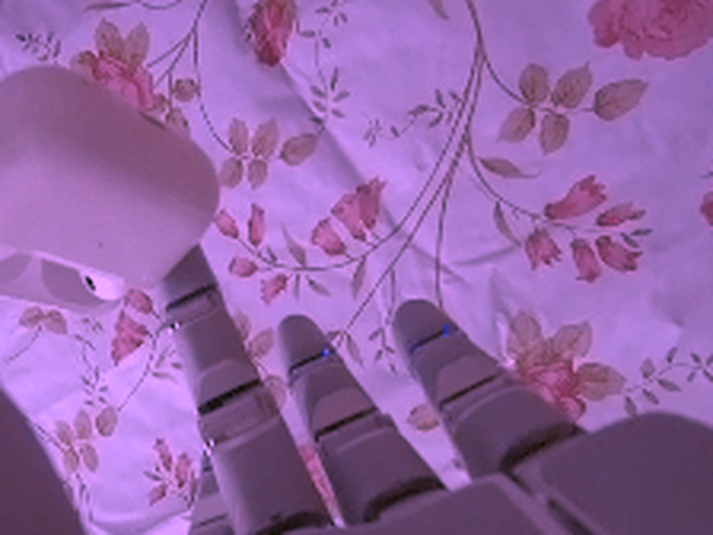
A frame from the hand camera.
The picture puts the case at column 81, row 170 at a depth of 11.4 cm.
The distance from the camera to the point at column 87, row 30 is 49.5 cm.
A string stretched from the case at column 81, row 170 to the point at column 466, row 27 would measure 37.2 cm.
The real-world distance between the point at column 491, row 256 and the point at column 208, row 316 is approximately 32.0 cm.
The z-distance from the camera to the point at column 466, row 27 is 45.4 cm.
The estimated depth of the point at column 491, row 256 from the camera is 44.9 cm.
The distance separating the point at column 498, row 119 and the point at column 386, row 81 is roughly 6.9 cm.
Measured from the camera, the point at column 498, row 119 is 45.0 cm away.
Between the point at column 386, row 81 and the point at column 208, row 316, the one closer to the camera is the point at column 208, row 316.
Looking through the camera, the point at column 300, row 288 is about 48.0 cm away.
